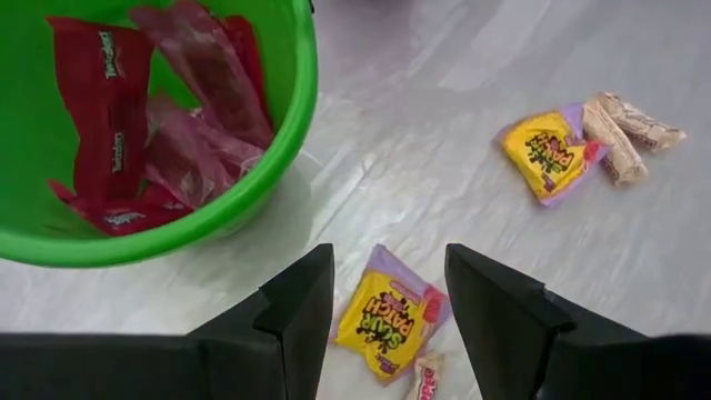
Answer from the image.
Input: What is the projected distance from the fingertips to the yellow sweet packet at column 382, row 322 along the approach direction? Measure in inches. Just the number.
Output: 4.0
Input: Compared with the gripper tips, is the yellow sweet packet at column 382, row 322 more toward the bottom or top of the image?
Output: bottom
